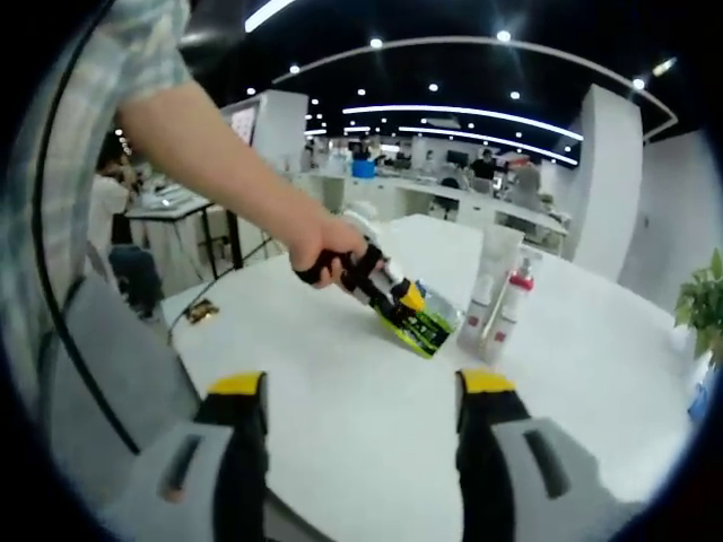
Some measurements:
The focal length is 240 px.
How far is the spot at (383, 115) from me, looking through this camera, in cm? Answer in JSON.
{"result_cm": 498.6}
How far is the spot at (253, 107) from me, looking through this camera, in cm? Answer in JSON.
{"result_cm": 46.6}
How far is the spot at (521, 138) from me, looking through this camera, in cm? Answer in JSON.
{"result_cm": 413.6}
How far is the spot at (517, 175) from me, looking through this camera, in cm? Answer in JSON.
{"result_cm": 272.8}
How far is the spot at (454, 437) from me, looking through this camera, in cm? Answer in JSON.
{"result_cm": 19.2}
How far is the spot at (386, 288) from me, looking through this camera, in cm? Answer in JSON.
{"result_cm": 31.9}
